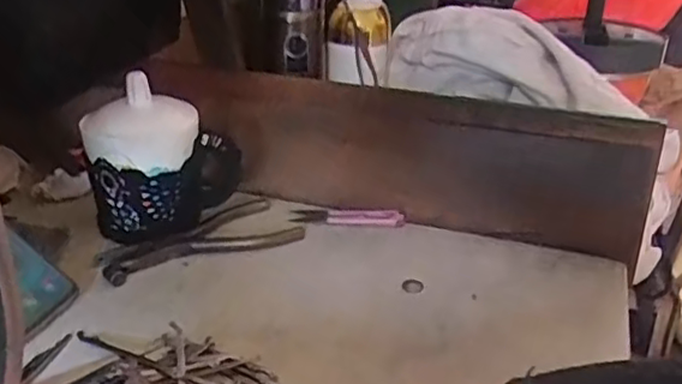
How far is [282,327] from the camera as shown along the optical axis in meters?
0.462

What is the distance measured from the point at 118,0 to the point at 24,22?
0.079m

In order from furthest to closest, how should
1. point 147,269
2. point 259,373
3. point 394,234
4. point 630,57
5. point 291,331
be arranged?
point 630,57
point 394,234
point 147,269
point 291,331
point 259,373

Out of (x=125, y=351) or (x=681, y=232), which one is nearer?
(x=125, y=351)

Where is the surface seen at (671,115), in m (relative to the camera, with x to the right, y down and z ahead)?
(0.815, -0.188, 1.659)

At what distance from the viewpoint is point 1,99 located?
605 mm

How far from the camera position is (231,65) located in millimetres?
638

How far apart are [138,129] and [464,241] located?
285 millimetres

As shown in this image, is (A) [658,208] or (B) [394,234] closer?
(B) [394,234]

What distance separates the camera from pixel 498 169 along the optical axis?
1.945 ft

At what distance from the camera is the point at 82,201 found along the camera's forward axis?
2.063 feet

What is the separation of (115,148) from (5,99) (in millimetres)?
161

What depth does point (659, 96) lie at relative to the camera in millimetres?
1614

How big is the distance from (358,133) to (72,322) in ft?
0.940

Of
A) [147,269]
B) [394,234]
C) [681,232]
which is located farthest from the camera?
[681,232]

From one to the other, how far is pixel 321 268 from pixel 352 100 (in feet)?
0.546

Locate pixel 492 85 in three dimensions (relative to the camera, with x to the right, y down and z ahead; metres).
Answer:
(0.155, -0.109, 0.689)

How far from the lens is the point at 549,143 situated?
0.557 metres

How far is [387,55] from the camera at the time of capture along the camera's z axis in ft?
2.385

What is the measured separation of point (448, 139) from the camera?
1.912 feet

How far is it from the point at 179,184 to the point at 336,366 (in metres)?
0.212

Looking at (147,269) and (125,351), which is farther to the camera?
(147,269)

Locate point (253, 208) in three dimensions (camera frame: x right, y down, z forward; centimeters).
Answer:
(-7.8, 1.5, 60.5)
